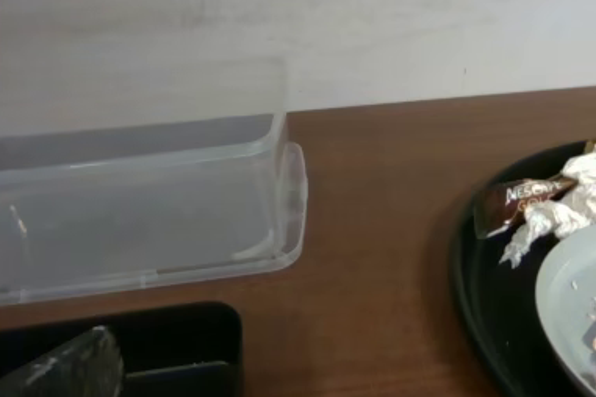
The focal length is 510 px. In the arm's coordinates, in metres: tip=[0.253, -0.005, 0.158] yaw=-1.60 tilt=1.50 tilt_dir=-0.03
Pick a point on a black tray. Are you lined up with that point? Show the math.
Black tray: at (490, 286)
Going straight down, the gripper lands: below the picture
Gap right in the picture ≈ 0.068 m
Gap up in the picture ≈ 0.191 m
Picture right, in the arm's axes = (cos(yaw), sin(yaw)) = (cos(-1.60), sin(-1.60)) = (-0.029, -1.000)
Picture up, in the arm's axes = (-sin(yaw), cos(yaw)) = (1.000, -0.029)
Move = gap right · picture right + gap up · picture up = 0.068 · (-0.029, -1.000) + 0.191 · (1.000, -0.029) = (0.189, -0.074) m
New position = tip + move = (0.253, -0.005) + (0.189, -0.074) = (0.442, -0.079) m
Length of the move = √(0.189² + (-0.074)²) = 0.203 m
Lined up (within 0.02 m)? 0.203 ≥ 0.02, so no
